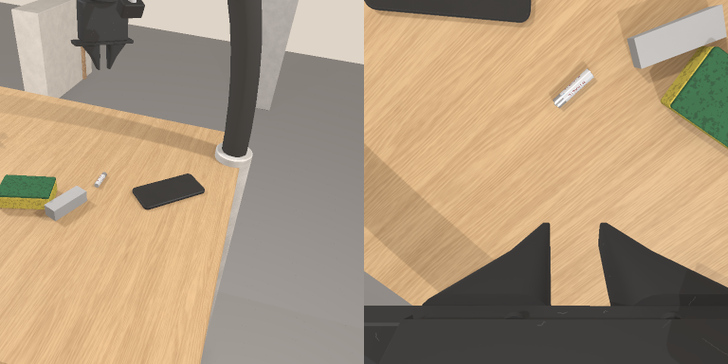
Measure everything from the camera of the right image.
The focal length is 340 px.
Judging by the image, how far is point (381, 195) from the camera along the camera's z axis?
1.197ft

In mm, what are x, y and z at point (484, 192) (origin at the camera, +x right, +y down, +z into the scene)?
(-68, 11, 368)

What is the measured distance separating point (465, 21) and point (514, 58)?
0.174 feet

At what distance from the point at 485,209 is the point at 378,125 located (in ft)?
0.452

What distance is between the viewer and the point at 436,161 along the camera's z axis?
0.352 meters

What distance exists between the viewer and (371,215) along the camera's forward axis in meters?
0.374

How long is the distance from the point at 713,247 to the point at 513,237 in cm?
24.3

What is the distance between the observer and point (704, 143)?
1.169ft

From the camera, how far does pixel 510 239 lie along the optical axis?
393 millimetres

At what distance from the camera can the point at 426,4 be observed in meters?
0.290

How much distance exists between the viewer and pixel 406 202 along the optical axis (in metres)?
0.369

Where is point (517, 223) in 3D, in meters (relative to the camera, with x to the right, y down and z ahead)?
(-0.034, 0.048, 0.385)

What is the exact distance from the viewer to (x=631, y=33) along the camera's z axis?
0.312 meters

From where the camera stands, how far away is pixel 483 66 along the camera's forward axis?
1.044 ft

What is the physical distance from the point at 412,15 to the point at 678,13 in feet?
0.787

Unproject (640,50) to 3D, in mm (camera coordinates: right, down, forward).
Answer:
(83, -116, 295)
